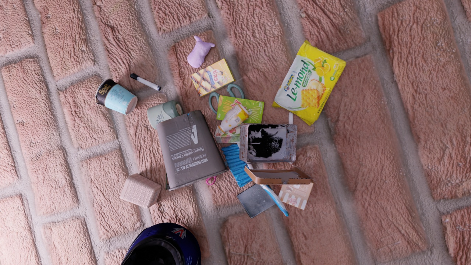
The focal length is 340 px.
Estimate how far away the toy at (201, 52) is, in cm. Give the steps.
Edges: (204, 41), (192, 67)
Actual size across the line of sight ≈ 10.2 cm
Size in pixels = sqrt((204 - 192)^2 + (67 - 41)^2) = 29 px
Distance from the camera = focal length * actual size / size in pixels = 340 * 10.2 / 29 = 119.6 cm
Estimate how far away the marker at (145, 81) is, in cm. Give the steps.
Edges: (130, 74), (160, 89)
Actual size across the line of sight ≈ 12.7 cm
Size in pixels = sqrt((160 - 130)^2 + (89 - 74)^2) = 34 px
Distance from the camera = focal length * actual size / size in pixels = 340 * 12.7 / 34 = 127.0 cm
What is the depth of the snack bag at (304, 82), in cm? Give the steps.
Edges: (326, 52), (294, 114)
Actual size across the line of sight ≈ 23.1 cm
Size in pixels = sqrt((326 - 294)^2 + (114 - 52)^2) = 70 px
Distance from the camera = focal length * actual size / size in pixels = 340 * 23.1 / 70 = 112.2 cm
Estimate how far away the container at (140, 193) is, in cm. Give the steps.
Edges: (124, 184), (158, 197)
Actual size across the line of sight ≈ 13.3 cm
Size in pixels = sqrt((158 - 124)^2 + (197 - 184)^2) = 36 px
Distance from the camera = focal length * actual size / size in pixels = 340 * 13.3 / 36 = 125.6 cm
